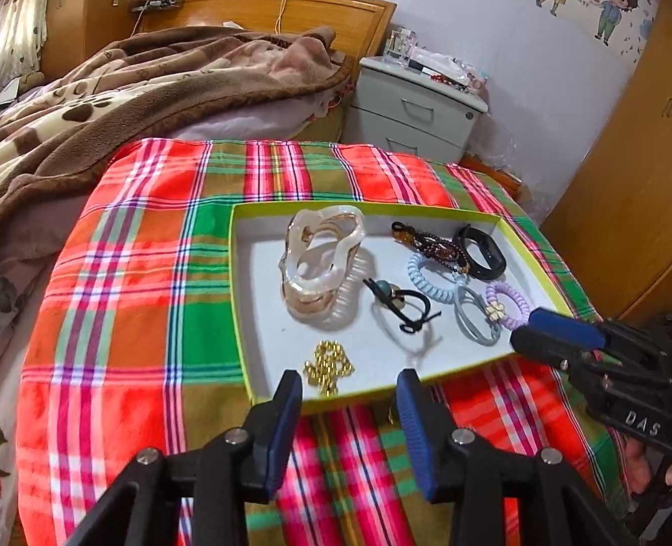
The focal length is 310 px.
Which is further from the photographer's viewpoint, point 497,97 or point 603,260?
point 497,97

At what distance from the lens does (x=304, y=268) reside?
22.9cm

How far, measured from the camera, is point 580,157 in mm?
1020

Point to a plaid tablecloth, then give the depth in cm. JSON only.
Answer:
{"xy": [119, 266], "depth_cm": 19.1}

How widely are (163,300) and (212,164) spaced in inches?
6.95

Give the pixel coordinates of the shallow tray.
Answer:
(240, 275)

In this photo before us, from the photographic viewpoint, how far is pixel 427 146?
2.890 feet

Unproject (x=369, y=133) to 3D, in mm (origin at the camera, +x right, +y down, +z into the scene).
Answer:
(103, -452, 909)

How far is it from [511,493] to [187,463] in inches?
3.64

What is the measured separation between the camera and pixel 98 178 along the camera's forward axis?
0.304 metres

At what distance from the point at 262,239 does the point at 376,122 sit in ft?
2.640

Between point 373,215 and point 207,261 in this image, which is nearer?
point 207,261

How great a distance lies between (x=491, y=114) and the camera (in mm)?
1096

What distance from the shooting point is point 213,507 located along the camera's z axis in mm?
48

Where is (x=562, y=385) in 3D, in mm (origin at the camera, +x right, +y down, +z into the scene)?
(207, 98, 208)

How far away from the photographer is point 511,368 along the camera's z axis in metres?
0.209

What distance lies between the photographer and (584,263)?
0.895 meters

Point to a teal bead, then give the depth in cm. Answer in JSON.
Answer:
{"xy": [385, 288], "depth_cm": 21.1}

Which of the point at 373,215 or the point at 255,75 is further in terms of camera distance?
the point at 255,75

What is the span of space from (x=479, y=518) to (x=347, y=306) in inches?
6.78
